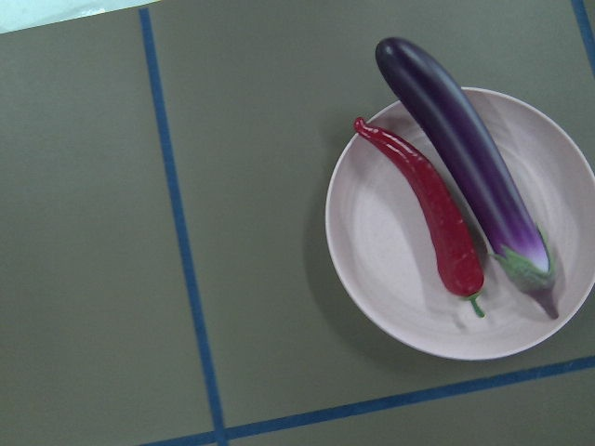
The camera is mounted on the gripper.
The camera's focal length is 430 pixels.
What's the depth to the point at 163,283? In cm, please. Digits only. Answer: 38.0
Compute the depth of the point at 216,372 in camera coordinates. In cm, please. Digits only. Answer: 37.2
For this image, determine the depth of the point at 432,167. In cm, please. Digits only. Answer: 36.8
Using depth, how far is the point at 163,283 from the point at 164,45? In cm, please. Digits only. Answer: 22.1
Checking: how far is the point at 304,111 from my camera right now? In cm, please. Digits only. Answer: 39.5
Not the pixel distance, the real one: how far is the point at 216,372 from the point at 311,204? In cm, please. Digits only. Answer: 16.7
